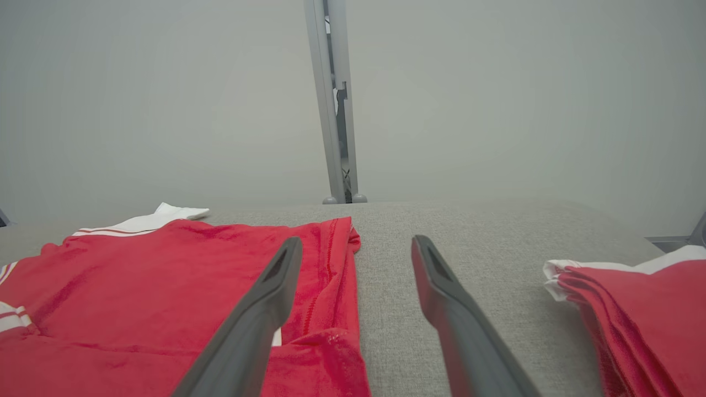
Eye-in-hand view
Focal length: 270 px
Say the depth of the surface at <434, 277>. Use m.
I'd say 0.085 m.
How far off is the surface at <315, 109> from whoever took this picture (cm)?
Somewhere near 61.9 cm.
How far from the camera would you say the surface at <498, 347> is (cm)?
Its depth is about 6.3 cm.
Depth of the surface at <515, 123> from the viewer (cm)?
It's about 60.5 cm away.
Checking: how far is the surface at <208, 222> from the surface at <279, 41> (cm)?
Around 41.7 cm.
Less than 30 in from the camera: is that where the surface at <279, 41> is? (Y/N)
Y
